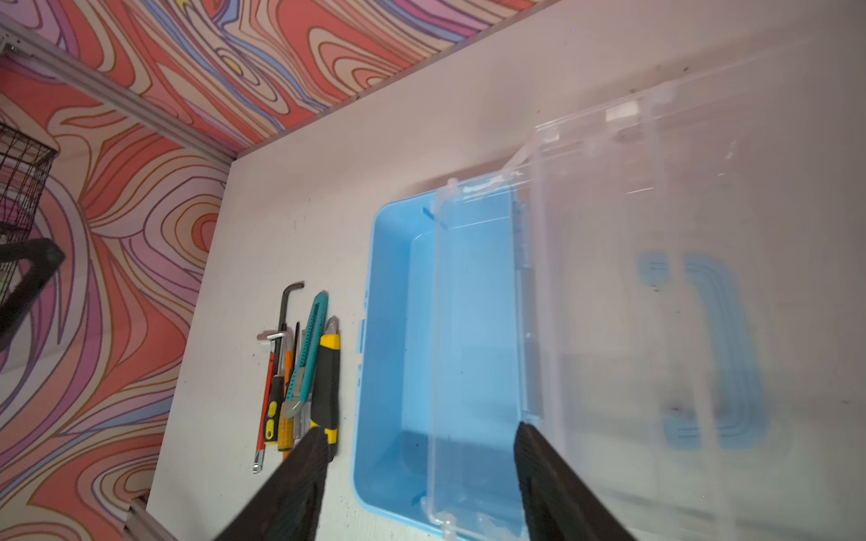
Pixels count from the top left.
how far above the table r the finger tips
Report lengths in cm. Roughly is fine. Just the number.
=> 22
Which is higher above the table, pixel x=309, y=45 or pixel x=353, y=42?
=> pixel x=309, y=45
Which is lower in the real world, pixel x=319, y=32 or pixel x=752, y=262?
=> pixel x=752, y=262
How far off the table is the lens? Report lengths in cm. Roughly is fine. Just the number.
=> 30
